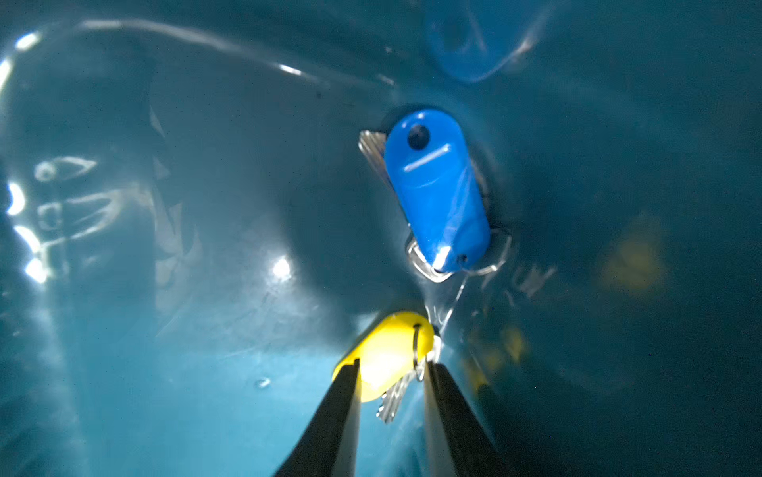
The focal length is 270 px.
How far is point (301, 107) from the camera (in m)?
0.07
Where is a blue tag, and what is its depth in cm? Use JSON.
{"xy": [430, 169], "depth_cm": 7.6}
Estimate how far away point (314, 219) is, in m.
0.09
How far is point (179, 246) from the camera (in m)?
0.08
